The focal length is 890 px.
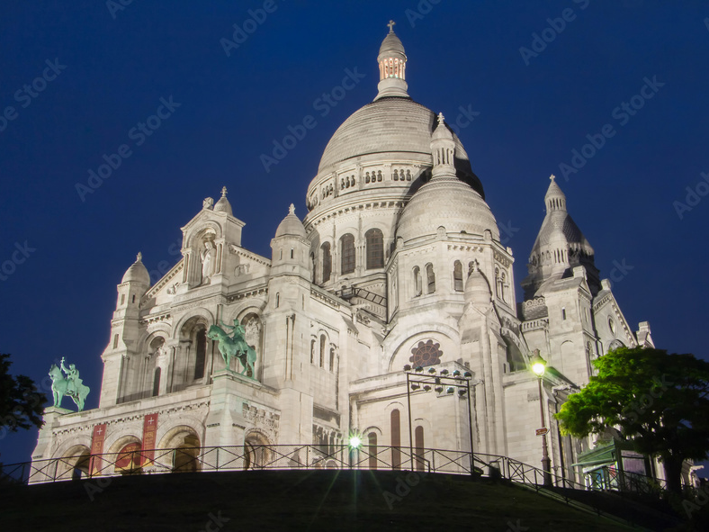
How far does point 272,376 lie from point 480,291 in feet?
48.6

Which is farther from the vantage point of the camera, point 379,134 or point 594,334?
point 379,134

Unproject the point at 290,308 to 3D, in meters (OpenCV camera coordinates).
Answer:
(-3.81, 2.51, 53.08)

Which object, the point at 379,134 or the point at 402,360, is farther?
the point at 379,134

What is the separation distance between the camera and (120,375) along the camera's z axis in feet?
193

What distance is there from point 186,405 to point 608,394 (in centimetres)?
2222

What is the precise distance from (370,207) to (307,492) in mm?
42711

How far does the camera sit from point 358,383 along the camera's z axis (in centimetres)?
5616

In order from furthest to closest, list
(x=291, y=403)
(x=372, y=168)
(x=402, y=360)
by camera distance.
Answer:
(x=372, y=168), (x=402, y=360), (x=291, y=403)

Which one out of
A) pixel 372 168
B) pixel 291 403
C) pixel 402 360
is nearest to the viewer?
pixel 291 403

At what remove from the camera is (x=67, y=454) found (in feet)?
176

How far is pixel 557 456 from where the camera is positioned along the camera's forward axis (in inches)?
2080

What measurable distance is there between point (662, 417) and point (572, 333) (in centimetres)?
2235

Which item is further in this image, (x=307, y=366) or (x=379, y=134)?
(x=379, y=134)

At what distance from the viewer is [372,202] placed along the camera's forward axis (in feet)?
239

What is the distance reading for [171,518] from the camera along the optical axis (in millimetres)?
28112

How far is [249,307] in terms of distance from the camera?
56.2 m

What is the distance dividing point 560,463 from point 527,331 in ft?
47.2

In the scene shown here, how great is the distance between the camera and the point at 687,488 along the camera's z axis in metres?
36.4

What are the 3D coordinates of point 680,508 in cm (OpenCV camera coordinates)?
(1208, 897, 3299)

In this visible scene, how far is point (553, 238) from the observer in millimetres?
71515

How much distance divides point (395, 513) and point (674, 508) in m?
11.7

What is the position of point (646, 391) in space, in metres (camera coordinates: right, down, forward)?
(13.78, 5.90, 42.07)
